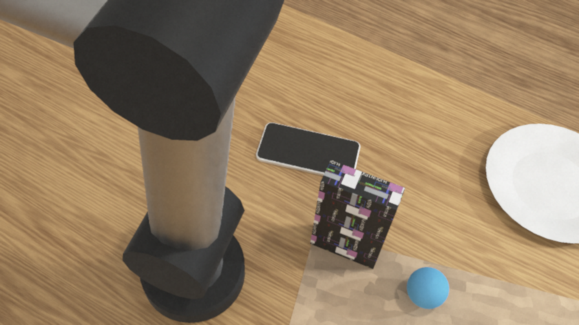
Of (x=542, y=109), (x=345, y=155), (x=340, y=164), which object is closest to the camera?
(x=340, y=164)

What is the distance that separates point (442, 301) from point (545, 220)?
23.5 centimetres

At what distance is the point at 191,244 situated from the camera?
674 millimetres

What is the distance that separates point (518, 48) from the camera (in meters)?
1.997

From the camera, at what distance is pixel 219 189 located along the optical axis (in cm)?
60.5

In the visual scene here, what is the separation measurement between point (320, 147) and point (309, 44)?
0.784 ft

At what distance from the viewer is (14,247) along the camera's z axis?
86.5 centimetres

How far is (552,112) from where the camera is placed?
1853 millimetres

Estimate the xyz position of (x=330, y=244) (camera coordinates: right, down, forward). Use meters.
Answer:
(0.059, 0.117, 0.861)

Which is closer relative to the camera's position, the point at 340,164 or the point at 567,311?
the point at 340,164

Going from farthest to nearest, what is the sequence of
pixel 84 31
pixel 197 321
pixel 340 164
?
1. pixel 197 321
2. pixel 340 164
3. pixel 84 31

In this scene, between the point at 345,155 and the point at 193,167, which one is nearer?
the point at 193,167

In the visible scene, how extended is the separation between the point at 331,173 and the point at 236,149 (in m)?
0.270

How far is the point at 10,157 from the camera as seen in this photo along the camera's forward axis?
0.949 meters

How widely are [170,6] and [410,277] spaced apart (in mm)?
569

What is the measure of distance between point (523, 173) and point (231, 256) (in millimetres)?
489

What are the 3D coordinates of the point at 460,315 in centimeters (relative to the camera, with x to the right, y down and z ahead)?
(23.8, 21.4, 83.8)

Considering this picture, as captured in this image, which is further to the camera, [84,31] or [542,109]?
[542,109]

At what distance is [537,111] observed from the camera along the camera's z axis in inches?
72.91

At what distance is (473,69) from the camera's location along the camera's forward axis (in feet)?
6.352

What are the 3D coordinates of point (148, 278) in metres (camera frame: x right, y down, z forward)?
(-0.174, 0.144, 0.746)

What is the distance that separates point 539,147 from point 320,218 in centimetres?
42.6

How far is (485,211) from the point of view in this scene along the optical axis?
0.932 m
